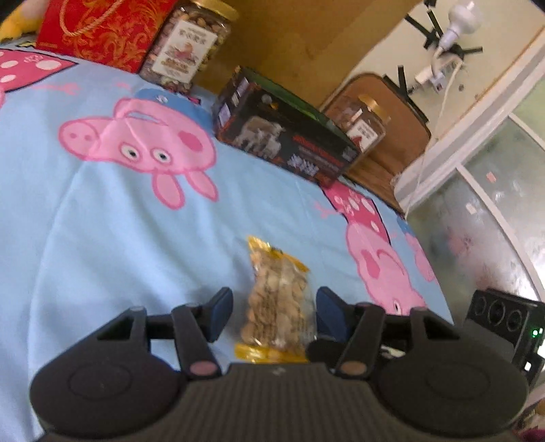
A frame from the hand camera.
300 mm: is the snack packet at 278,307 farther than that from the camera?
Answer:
no
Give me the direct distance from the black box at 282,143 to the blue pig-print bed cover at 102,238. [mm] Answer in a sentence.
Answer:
The distance from the black box at 282,143 to the blue pig-print bed cover at 102,238 is 240 mm.
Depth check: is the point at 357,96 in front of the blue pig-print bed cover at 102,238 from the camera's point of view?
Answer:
no
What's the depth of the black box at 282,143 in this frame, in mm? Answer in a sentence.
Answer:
The black box at 282,143 lies at roughly 304 mm from the camera.
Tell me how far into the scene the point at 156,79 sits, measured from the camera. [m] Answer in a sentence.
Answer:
Looking through the camera, the point at 156,79 is about 0.281 m away.
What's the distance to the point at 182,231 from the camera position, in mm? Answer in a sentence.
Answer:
The z-distance from the camera to the point at 182,231 is 168 mm.
